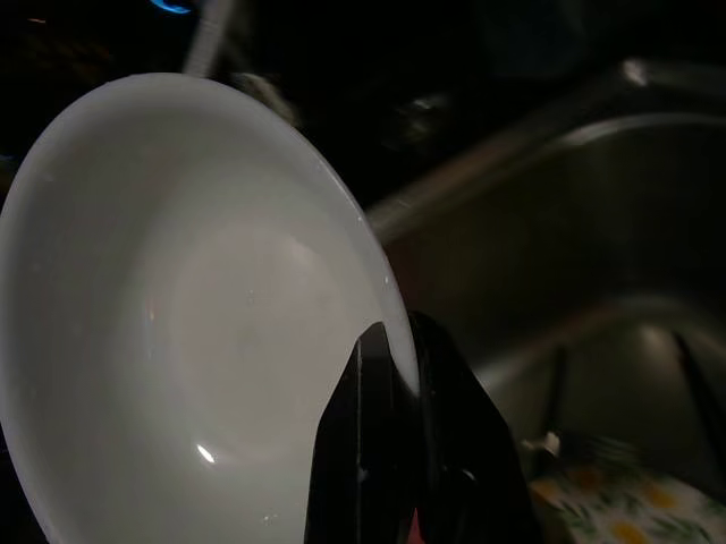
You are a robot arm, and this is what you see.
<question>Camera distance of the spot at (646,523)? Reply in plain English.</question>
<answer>Roughly 308 millimetres.</answer>
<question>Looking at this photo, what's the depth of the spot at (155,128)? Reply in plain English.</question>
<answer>About 108 millimetres from the camera.</answer>
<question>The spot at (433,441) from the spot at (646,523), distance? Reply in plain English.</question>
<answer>Roughly 342 millimetres.</answer>
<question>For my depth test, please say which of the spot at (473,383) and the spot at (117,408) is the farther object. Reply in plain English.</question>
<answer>The spot at (117,408), it's more distant.</answer>
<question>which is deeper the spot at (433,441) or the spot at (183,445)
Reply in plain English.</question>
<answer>It would be the spot at (183,445).</answer>
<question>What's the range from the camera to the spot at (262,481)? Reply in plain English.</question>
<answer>It's 136 millimetres away.</answer>
